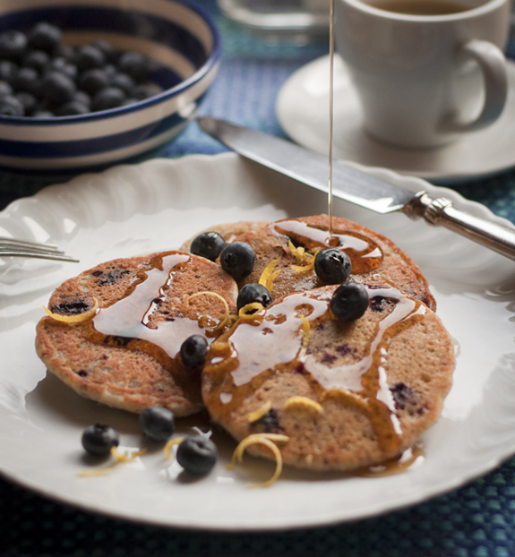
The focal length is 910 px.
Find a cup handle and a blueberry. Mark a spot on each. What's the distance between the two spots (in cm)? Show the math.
Cup handle: pixel (490, 84), depth ≈ 48.0 cm
Blueberry: pixel (197, 455), depth ≈ 31.5 cm
Difference across the image ≈ 21.8 cm
Depth difference = 48.0 − 31.5 = 16.5 cm
Total distance = √(difference across the image² + depth difference²) = √(21.8² + 16.5²) = 27.3 cm
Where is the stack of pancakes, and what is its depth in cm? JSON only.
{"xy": [261, 347], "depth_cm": 34.5}
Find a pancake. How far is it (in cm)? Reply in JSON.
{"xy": [331, 377], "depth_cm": 33.5}
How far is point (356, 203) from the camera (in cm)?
43.6
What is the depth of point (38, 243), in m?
0.418
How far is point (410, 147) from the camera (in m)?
0.527
